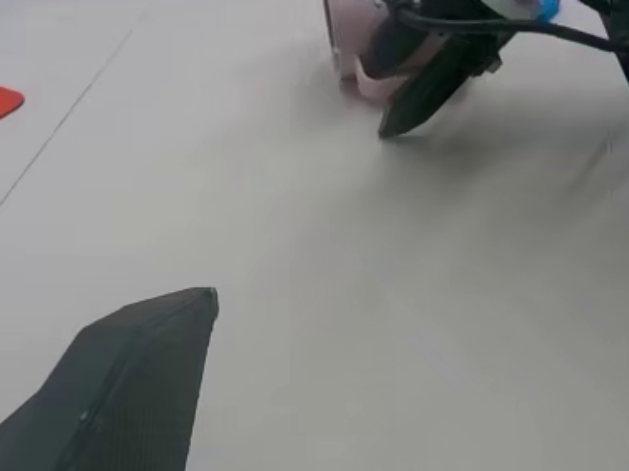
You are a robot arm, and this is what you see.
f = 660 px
Prompt: The spot at pixel [57, 443] is how far from the camera?
Options: 36 mm | 64 mm
Response: 64 mm

Prompt: Roughly how far is the spot at pixel [313, 94] from the spot at pixel [444, 468] in the actual scene?
Options: 300 mm | 192 mm
Response: 300 mm

Prompt: From the camera, how far is the spot at pixel [171, 426]?
Options: 38 mm | 84 mm | 17 mm
Response: 84 mm

Prompt: How far back from the lens is the spot at pixel [599, 259]?
Options: 297 mm | 620 mm
Response: 297 mm

Prompt: When you look at this picture and think about how far things are from the camera, which would you say is nearer, the spot at pixel [333, 29] or the spot at pixel [444, 468]?
Options: the spot at pixel [333, 29] | the spot at pixel [444, 468]
Response: the spot at pixel [444, 468]

Prompt: camera to the spot at pixel [313, 94] distance pls
Options: 104 mm | 464 mm | 220 mm
Response: 464 mm

Prompt: Not the pixel distance, the real one: how far is the spot at pixel [333, 29] from the spot at pixel [171, 426]?
Options: 1425 mm | 727 mm | 2795 mm | 371 mm
Response: 371 mm

